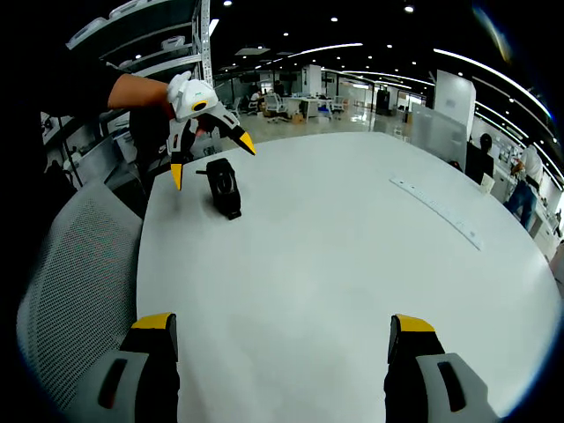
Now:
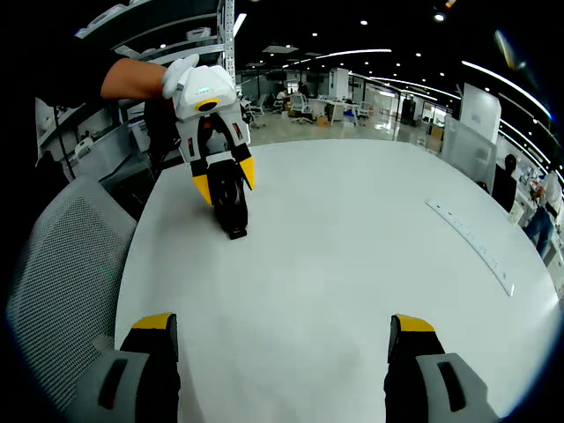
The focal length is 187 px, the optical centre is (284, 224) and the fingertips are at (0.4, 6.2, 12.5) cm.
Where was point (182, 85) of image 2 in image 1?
[182, 92]
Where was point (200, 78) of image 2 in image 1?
[194, 87]
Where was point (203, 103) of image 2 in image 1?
[197, 104]
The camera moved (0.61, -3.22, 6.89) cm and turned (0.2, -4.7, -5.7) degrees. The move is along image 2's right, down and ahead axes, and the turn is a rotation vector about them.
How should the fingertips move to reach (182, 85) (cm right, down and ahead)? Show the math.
Same point in image 1: (182, 92)
Lens distortion: too large to triangulate
Depth ≈ 14.1 cm
Right of the camera ≈ -11.3 cm
Down from the camera ≈ -15.6 cm
Offset = (right, down, depth) − fingertips = (-11.3, -15.6, 14.1) − (0.4, 6.2, 12.5) = (-11.7, -21.8, 1.6) cm
Between the fingers? no
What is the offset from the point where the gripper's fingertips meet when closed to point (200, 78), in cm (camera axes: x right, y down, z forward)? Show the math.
Same point in image 1: (194, 87)
Lens distortion: too large to triangulate
Depth ≈ 14.6 cm
Right of the camera ≈ -9.4 cm
Down from the camera ≈ -16.4 cm
Offset = (right, down, depth) − fingertips = (-9.4, -16.4, 14.6) − (0.4, 6.2, 12.5) = (-9.8, -22.6, 2.1) cm
Between the fingers? no
